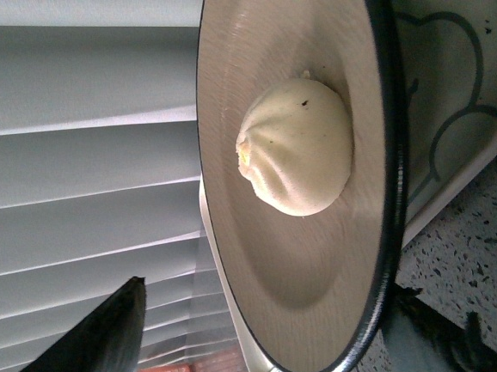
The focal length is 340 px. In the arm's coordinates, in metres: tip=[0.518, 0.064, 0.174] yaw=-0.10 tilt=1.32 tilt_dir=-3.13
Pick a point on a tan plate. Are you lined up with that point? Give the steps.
Tan plate: at (310, 278)
Spot straight below the gripper: (470, 244)
Offset right in the image ~ -0.038 m
Offset up in the image ~ -0.050 m
Image right, in the arm's axes = (cos(yaw), sin(yaw)) = (cos(-0.10), sin(-0.10)) = (0.995, -0.100)
Image up, in the arm's axes = (-sin(yaw), cos(yaw)) = (0.100, 0.995)
Move = offset right * image right + offset up * image up = -0.038 * (0.995, -0.100) + (-0.050) * (0.100, 0.995) = (-0.043, -0.046) m
Goal = tip + move = (0.518, 0.064) + (-0.043, -0.046) = (0.475, 0.018) m
Length of the move = sqrt((-0.043)**2 + (-0.046)**2) = 0.063 m
Lined up (within 0.02 m)? 0.063 >= 0.02, so no
